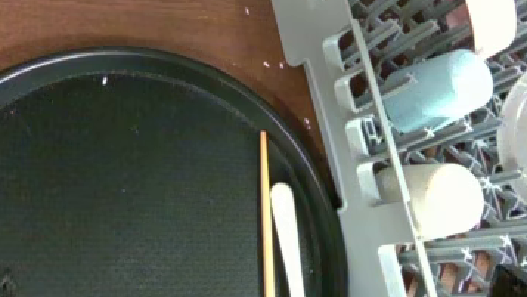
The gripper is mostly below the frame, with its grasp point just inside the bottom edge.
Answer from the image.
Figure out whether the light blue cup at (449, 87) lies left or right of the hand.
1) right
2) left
1)

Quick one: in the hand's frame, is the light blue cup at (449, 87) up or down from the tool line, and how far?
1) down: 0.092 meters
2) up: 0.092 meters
1)

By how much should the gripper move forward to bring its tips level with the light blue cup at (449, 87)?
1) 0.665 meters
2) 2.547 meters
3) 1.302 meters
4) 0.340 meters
4)

